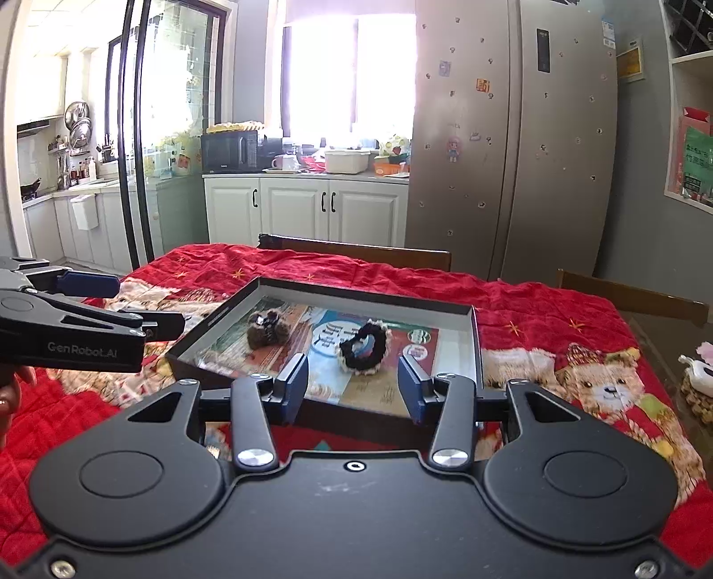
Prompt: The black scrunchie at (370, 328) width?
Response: 0.058 m

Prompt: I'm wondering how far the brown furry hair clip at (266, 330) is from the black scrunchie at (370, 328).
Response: 0.124 m

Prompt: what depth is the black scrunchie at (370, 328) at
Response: 0.384 m

